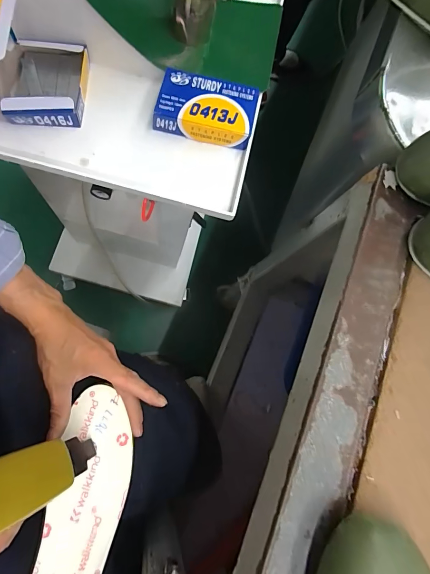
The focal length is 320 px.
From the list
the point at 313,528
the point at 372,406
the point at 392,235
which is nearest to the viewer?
the point at 313,528

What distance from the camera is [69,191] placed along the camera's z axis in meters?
0.688

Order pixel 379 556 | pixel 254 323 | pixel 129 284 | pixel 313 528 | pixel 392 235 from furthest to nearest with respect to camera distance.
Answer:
pixel 129 284, pixel 254 323, pixel 392 235, pixel 313 528, pixel 379 556

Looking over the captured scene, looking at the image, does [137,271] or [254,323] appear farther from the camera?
[137,271]

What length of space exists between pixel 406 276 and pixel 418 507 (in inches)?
6.17

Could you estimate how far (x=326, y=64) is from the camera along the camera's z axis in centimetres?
111.9

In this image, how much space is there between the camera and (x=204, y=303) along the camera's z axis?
38.85 inches

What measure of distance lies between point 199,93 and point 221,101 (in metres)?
0.028

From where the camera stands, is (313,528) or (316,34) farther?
(316,34)

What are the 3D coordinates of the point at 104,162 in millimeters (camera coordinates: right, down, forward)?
(-137, -154, 358)

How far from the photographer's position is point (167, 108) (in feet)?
1.151

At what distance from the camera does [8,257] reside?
0.301 meters

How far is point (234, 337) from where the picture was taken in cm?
66.5

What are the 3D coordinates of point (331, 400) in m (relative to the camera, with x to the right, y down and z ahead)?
(0.078, 0.076, 0.261)

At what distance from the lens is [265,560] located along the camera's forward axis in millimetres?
236

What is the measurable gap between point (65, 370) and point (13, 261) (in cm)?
12.5

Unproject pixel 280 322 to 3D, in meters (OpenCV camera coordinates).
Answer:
(0.112, 0.056, 0.651)

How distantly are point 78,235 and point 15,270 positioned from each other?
0.567 meters

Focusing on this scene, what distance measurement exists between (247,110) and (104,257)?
0.602 meters

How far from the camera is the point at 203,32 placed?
367 millimetres

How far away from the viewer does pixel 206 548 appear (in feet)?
1.760

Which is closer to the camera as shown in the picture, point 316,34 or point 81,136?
point 81,136
